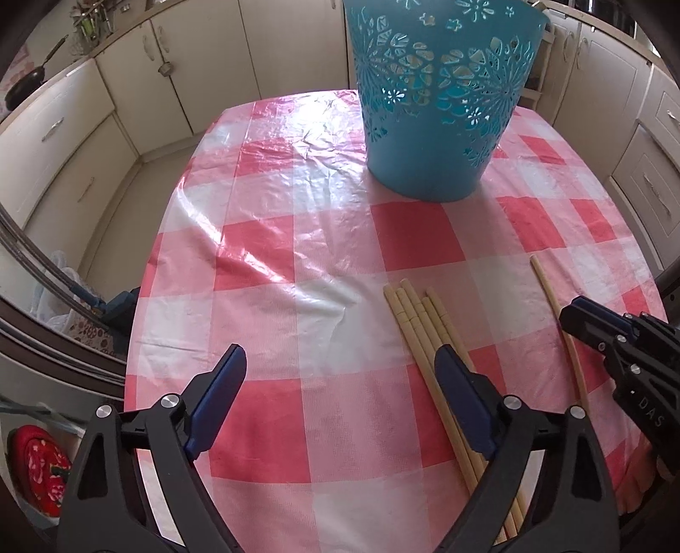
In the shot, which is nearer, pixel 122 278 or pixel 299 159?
pixel 299 159

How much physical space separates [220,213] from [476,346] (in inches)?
7.90

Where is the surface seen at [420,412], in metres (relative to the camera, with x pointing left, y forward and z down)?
(-0.042, 0.114, 0.068)

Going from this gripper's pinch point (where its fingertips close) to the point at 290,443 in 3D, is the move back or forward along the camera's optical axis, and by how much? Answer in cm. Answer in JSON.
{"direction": "back", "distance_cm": 2.1}

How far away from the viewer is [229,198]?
0.643 ft

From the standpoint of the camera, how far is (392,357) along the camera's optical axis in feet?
0.43

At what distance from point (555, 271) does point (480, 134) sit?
11.4cm

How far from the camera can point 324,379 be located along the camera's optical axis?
0.415 ft

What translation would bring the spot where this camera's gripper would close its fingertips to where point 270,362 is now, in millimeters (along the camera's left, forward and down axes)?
(36, 1, 11)

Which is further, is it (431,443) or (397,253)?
(397,253)

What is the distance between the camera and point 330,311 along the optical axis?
0.478 feet

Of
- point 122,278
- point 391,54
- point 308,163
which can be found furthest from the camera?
point 122,278

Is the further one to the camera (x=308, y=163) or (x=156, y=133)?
(x=156, y=133)

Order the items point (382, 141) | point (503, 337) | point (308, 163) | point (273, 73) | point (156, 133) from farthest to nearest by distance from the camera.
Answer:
point (156, 133) > point (273, 73) > point (308, 163) > point (382, 141) > point (503, 337)

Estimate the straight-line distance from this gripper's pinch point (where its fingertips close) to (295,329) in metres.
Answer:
0.03

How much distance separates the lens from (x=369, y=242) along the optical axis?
0.17 m

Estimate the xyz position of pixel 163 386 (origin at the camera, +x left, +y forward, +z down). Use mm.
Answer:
(106, 123, 66)

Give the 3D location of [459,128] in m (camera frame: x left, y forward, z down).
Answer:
(-0.070, 0.122, -0.085)

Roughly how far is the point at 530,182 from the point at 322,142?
20.9 centimetres

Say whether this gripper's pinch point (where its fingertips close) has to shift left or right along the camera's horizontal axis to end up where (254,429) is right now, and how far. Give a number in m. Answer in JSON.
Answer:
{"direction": "left", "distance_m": 0.042}

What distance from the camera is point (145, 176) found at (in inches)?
38.70

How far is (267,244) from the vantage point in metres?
0.17

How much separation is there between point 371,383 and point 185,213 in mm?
193

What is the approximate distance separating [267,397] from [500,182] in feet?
0.81

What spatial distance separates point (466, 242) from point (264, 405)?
16.1 cm

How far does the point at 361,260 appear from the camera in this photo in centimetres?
16.2

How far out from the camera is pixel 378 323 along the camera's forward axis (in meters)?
0.14
